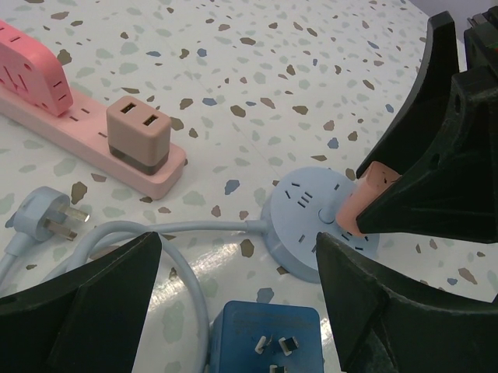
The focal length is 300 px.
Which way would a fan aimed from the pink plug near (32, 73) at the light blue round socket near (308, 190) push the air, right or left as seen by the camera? right
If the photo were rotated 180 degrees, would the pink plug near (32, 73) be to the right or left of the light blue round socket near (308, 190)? right
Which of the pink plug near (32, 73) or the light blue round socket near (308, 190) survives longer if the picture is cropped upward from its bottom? the pink plug
